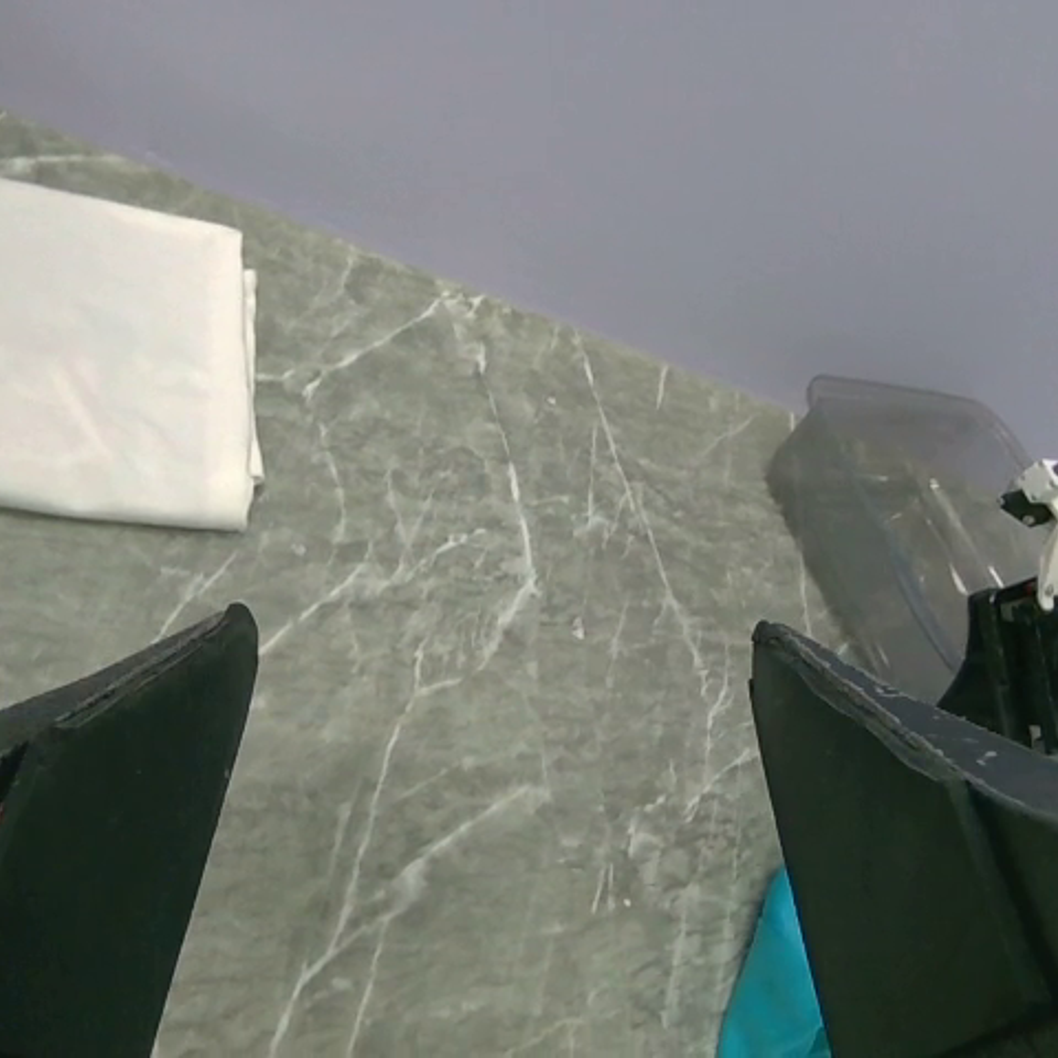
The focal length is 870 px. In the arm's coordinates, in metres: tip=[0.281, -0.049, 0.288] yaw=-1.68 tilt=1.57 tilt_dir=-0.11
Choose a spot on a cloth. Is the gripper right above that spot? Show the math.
Cloth: pixel (45, 347)
Where the gripper would land: (173, 966)
Offset right in the picture ≈ -0.141 m
Offset up in the picture ≈ 0.264 m
Picture right, in the arm's axes = (cos(yaw), sin(yaw)) = (cos(-1.68), sin(-1.68)) = (-0.109, -0.994)
Picture up, in the arm's axes = (-sin(yaw), cos(yaw)) = (0.994, -0.109)
Move = offset right * picture right + offset up * picture up = -0.141 * (-0.109, -0.994) + 0.264 * (0.994, -0.109) = (0.278, 0.111) m
New position = tip + move = (0.281, -0.049) + (0.278, 0.111) = (0.559, 0.062) m
Length of the move = sqrt(0.278^2 + 0.111^2) = 0.299 m
Lined up (within 0.02 m)? 0.299 >= 0.02, so no
